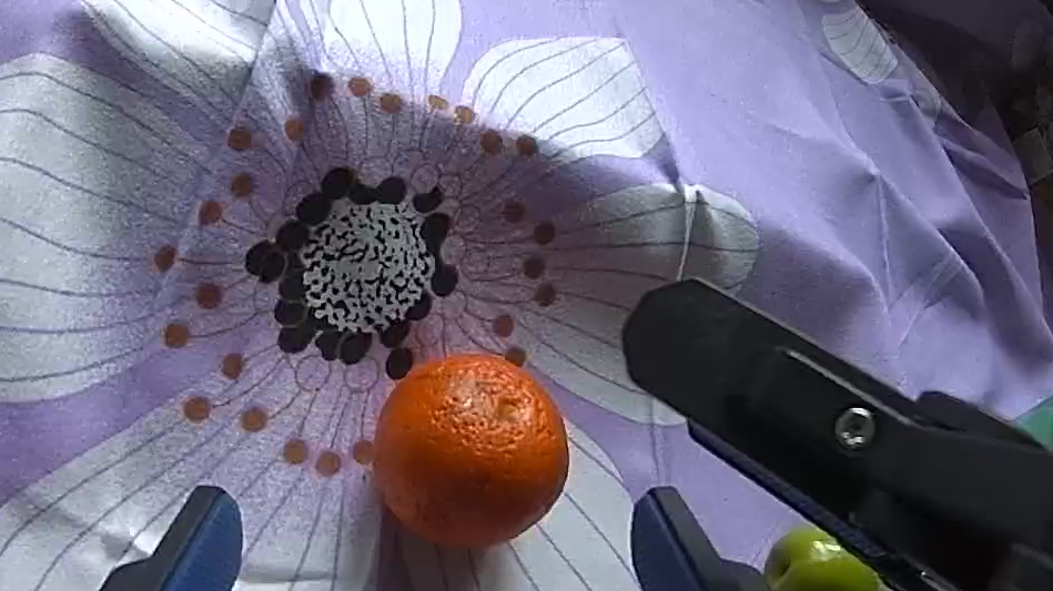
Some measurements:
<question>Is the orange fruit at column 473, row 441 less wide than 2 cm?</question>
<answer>No.</answer>
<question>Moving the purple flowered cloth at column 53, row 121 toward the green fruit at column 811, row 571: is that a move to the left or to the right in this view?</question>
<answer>Right.</answer>
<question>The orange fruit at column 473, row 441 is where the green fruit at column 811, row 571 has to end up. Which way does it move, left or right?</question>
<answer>Left.</answer>
